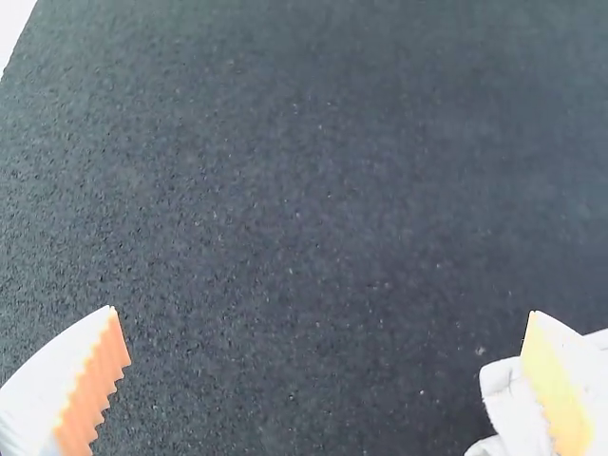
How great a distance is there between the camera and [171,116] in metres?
0.280

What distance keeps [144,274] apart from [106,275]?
2.0cm

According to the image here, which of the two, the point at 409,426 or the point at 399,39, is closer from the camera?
the point at 409,426

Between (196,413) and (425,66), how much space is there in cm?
24.7

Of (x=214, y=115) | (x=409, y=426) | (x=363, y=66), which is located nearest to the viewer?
(x=409, y=426)

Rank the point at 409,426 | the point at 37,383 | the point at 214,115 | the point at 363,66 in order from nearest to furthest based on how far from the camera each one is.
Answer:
the point at 37,383, the point at 409,426, the point at 214,115, the point at 363,66

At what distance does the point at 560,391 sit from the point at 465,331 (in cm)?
13.8

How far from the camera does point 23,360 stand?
0.207 metres

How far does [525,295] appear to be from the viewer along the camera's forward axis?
0.249 metres

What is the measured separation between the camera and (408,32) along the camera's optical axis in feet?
1.100

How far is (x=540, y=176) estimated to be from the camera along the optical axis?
286 millimetres

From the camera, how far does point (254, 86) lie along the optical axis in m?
0.296

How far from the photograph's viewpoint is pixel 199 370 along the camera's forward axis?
0.715 ft

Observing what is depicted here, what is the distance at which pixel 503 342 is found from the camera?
23.6cm

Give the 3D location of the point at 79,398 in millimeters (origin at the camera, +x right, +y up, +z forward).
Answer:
(-53, -34, 95)

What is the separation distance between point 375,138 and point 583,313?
151 millimetres

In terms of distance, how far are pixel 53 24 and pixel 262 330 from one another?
0.291m

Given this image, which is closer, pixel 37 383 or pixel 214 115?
pixel 37 383

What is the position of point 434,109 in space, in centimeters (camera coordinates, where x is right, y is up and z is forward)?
(6.4, 7.6, 30.1)

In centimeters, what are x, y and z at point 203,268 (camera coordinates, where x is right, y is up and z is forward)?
(-5.8, -1.4, 24.1)

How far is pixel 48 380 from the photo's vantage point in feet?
0.304

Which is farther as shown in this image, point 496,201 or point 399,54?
point 399,54

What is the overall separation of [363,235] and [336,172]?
38 mm
